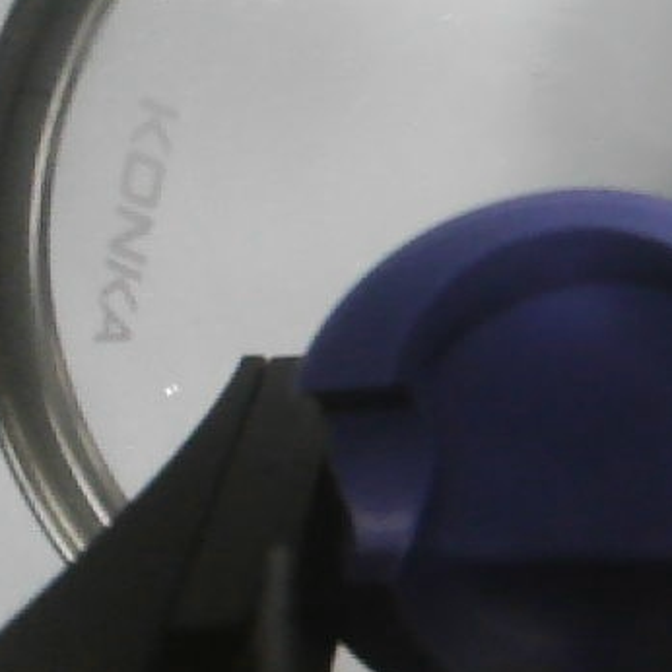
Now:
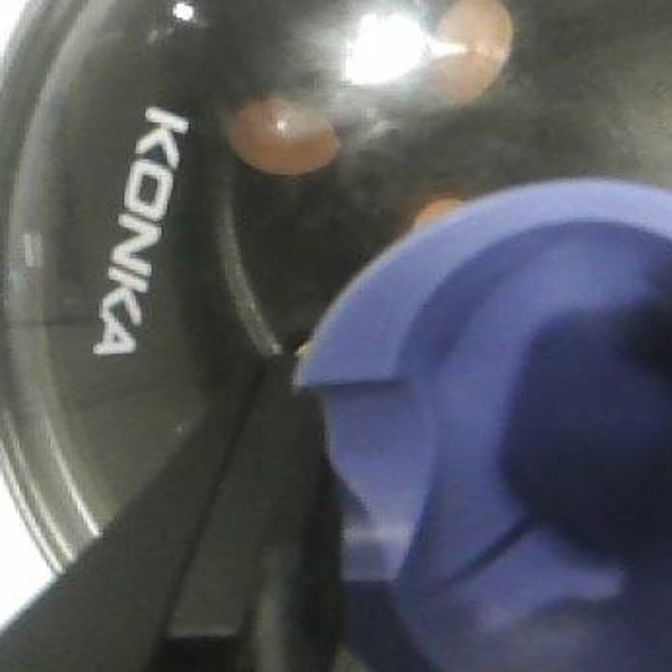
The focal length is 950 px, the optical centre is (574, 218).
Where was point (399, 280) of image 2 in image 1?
moved
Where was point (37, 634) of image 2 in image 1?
on the gripper
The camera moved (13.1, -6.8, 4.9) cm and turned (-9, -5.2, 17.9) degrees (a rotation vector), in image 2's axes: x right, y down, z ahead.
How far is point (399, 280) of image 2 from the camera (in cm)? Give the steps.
Same point in image 1: it moved, so can't triangulate
Depth by eye ≈ 8.9 cm
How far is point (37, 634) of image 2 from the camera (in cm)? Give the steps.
Same point in image 1: it moves with the camera, so can't triangulate
Depth by eye ≈ 6.8 cm
